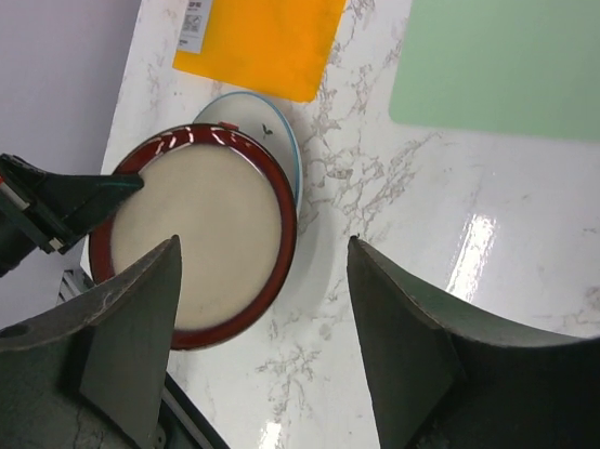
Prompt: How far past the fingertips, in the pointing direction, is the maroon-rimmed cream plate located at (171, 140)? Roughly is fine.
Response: Measured along the approach axis, the fingertips are short of the maroon-rimmed cream plate by 22 cm.

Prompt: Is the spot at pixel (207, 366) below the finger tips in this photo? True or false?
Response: True.

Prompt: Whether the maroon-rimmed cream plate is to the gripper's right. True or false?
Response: False.

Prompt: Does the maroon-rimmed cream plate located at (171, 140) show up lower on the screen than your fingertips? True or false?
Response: False.

